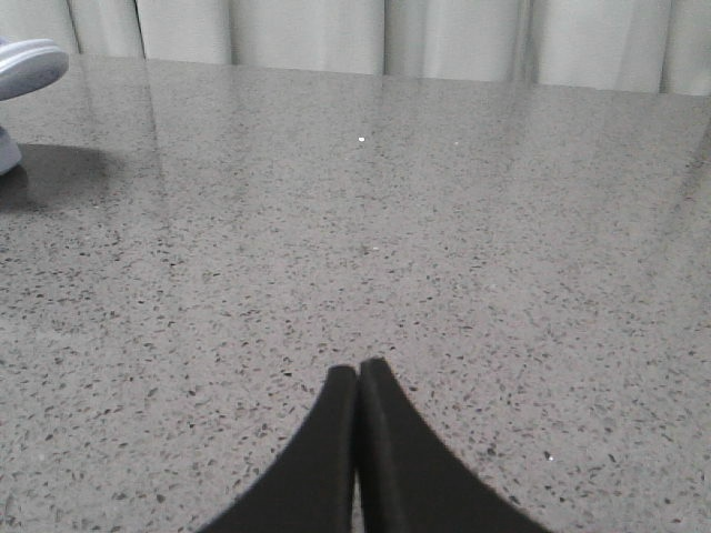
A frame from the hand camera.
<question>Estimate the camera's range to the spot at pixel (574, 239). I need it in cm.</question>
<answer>29.8</answer>
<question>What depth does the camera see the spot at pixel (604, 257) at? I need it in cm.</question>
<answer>28.3</answer>
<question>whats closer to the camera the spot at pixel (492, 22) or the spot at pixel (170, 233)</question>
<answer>spot at pixel (170, 233)</answer>
